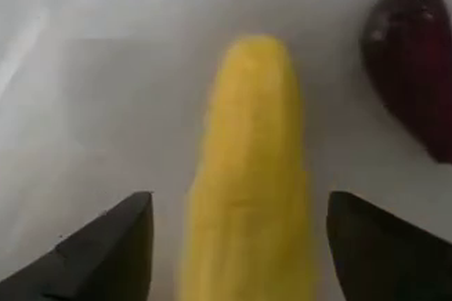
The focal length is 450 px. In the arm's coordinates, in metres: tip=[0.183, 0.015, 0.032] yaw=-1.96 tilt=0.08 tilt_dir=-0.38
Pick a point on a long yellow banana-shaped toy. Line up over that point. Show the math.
Long yellow banana-shaped toy: pixel (246, 202)
Spot straight below the gripper: (237, 199)
Offset right in the picture ≈ 0.002 m
Offset up in the picture ≈ 0.000 m
Picture right, in the arm's axes = (cos(yaw), sin(yaw)) = (cos(-1.96), sin(-1.96)) = (-0.379, -0.925)
Picture up, in the arm's axes = (-sin(yaw), cos(yaw)) = (0.925, -0.379)
Move = offset right · picture right + offset up · picture up = 0.002 · (-0.379, -0.925) + 0.000 · (0.925, -0.379) = (-0.001, -0.002) m
New position = tip + move = (0.183, 0.015) + (-0.001, -0.002) = (0.182, 0.013) m
Length of the move = √((-0.001)² + (-0.002)²) = 0.002 m
Lined up before the move (within 0.02 m)? 0.002 < 0.02, so yes
